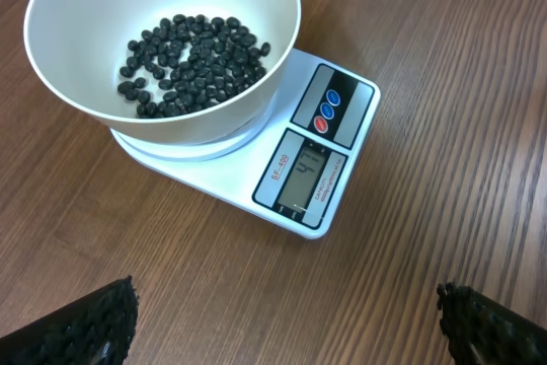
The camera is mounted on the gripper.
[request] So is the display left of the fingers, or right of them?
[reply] right
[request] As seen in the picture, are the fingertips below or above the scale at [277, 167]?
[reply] below
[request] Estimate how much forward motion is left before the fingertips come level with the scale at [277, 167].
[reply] about 16.5 centimetres
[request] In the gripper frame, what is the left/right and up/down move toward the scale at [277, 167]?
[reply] 1.5 centimetres to the left and 2.9 centimetres down
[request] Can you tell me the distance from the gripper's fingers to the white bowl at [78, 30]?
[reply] about 25.0 centimetres
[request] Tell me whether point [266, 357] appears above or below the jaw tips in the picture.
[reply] below
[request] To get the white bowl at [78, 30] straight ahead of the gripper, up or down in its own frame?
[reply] up
